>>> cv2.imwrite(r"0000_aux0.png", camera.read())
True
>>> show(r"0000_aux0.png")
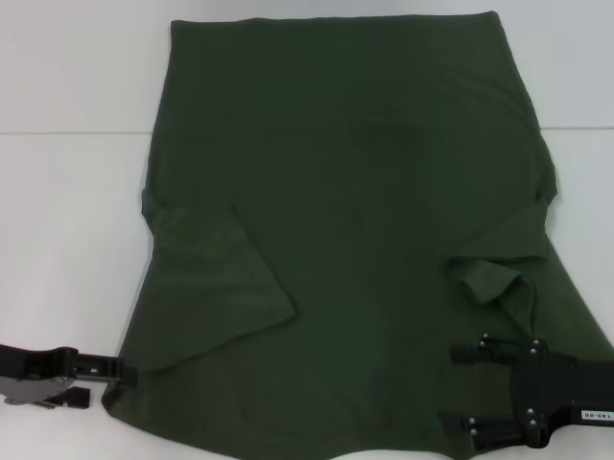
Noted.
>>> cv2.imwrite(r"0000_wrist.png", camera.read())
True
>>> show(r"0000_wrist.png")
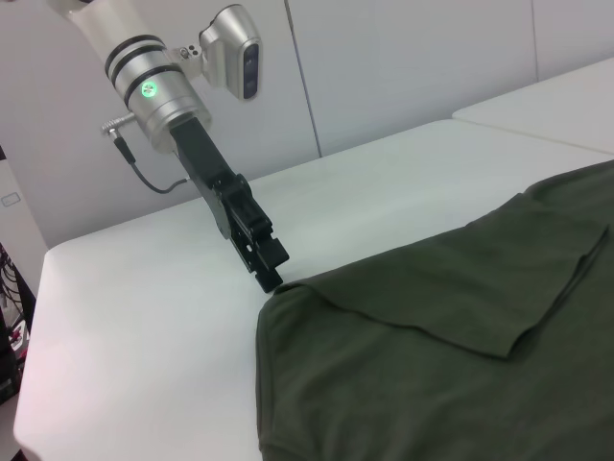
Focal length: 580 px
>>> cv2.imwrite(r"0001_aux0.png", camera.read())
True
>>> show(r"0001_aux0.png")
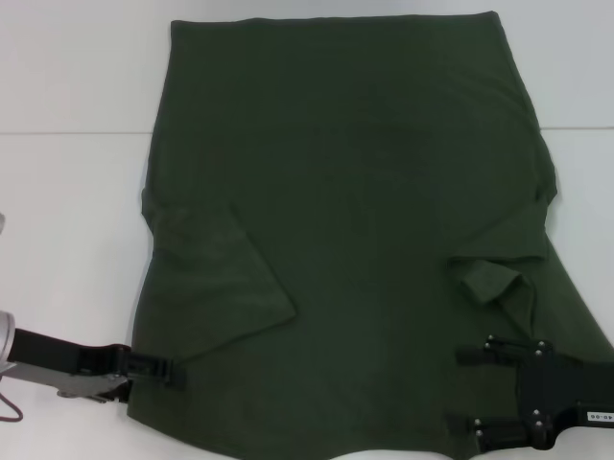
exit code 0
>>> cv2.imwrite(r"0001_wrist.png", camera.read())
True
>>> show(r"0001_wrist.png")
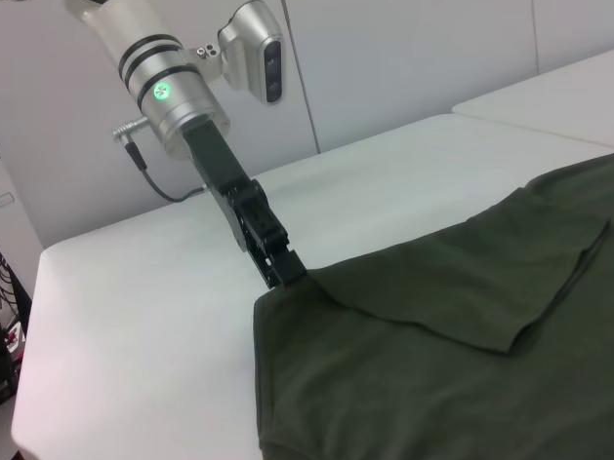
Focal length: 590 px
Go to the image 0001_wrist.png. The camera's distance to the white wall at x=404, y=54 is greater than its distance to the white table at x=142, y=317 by 14.1 in.
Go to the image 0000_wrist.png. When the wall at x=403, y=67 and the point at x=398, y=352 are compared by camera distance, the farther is the wall at x=403, y=67.
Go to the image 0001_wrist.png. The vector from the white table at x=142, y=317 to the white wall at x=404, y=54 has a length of 22.2 in.
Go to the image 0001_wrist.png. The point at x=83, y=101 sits 28.4 in from the camera.
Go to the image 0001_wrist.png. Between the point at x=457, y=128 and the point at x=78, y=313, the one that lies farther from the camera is the point at x=457, y=128.
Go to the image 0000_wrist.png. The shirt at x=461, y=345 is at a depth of 14.5 in.
